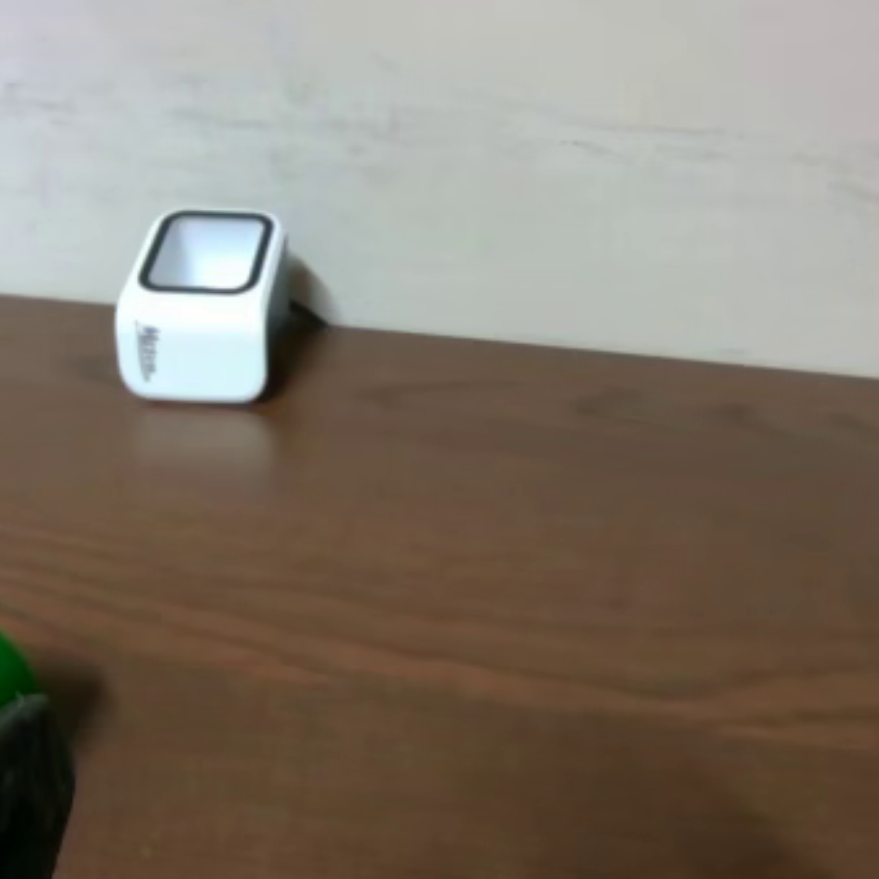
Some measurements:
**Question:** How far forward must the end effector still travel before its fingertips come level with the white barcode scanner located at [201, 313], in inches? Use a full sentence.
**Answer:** The forward offset of the white barcode scanner located at [201, 313] from the gripper's fingertips along the tool axis is 15.8 in.

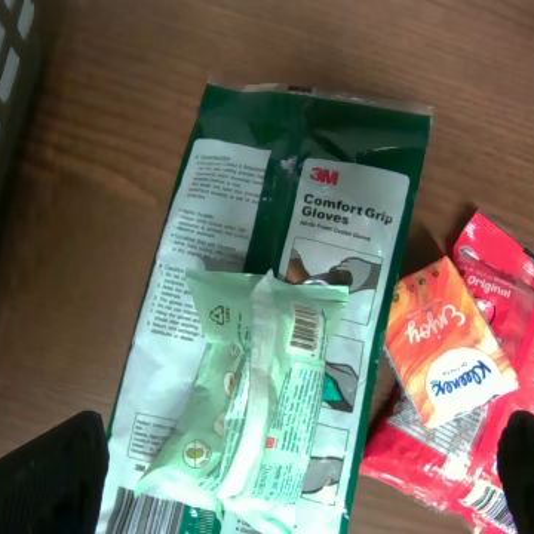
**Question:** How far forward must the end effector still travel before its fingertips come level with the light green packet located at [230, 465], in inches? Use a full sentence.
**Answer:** The forward offset of the light green packet located at [230, 465] from the gripper's fingertips along the tool axis is 3.3 in.

